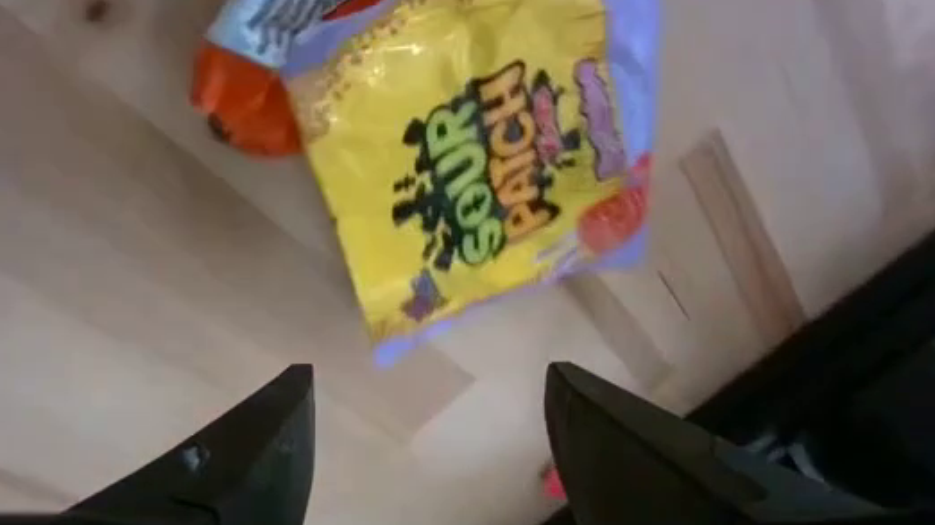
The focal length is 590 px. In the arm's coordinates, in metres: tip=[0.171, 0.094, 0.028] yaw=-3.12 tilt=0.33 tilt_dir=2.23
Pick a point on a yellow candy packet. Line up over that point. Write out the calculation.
Yellow candy packet: at (463, 110)
Going straight down, the gripper lands at: (414, 312)
Offset right in the picture ≈ 0.008 m
Offset up in the picture ≈ 0.044 m
Picture right, in the arm's axes = (cos(yaw), sin(yaw)) = (cos(-3.12), sin(-3.12)) = (-1.000, -0.022)
Picture up, in the arm's axes = (-sin(yaw), cos(yaw)) = (0.022, -1.000)
Move = offset right * picture right + offset up * picture up = 0.008 * (-1.000, -0.022) + 0.044 * (0.022, -1.000) = (-0.007, -0.044) m
Target = tip + move = (0.171, 0.094) + (-0.007, -0.044) = (0.164, 0.050) m
Distance to move = sqrt((-0.007)^2 + (-0.044)^2) = 0.045 m
Lined up before the move (within 0.02 m)? 0.045 >= 0.02, so no
